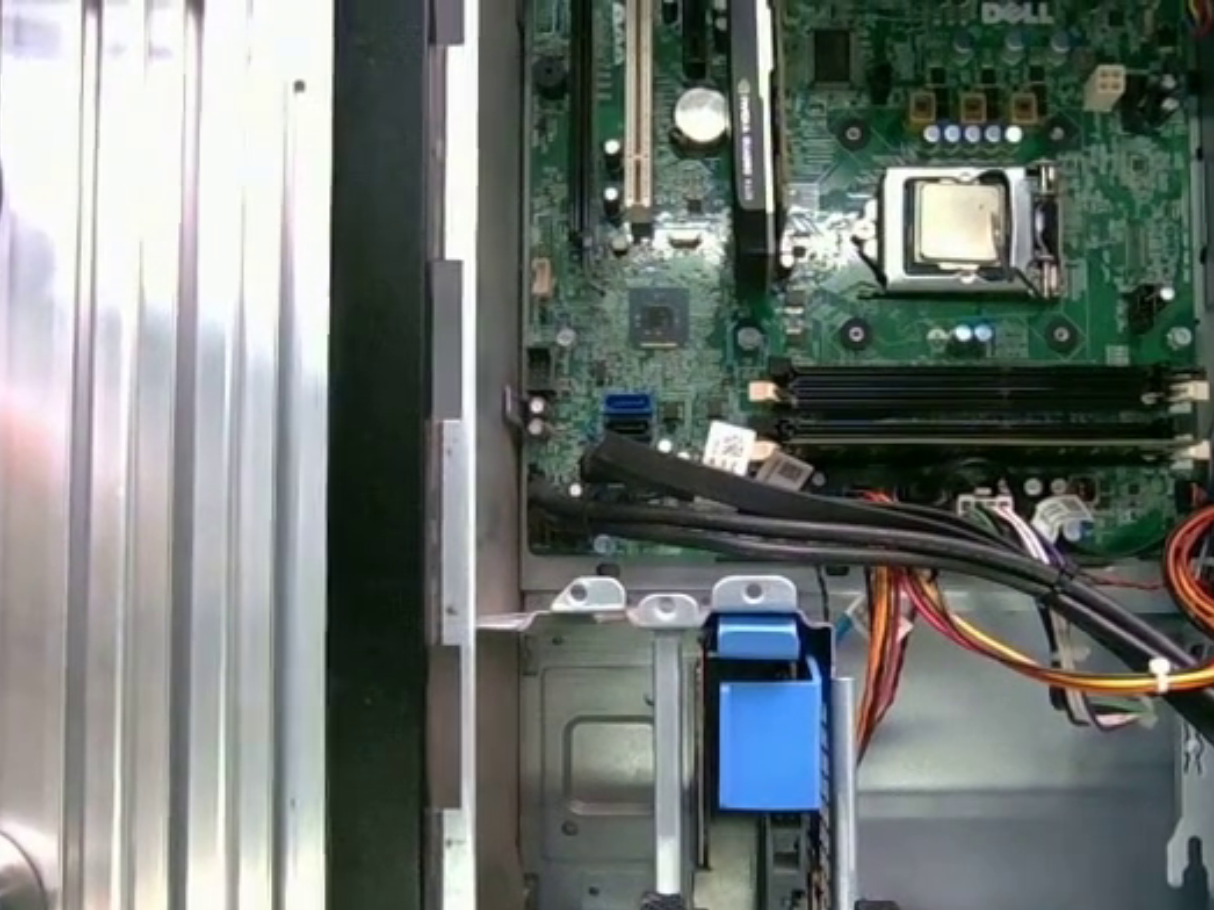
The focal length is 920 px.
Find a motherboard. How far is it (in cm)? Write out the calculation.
Pixel: (850, 242)
Endpoints: (525, 276), (1194, 276)
Apparent size = 1194 - 525 = 669 px
Actual size: about 24.5 cm
Depth = focal length * actual size / apparent size = 920 * 24.5 / 669 = 33.7 cm
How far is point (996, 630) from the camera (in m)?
0.346
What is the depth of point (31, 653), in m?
0.347
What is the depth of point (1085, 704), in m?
0.288
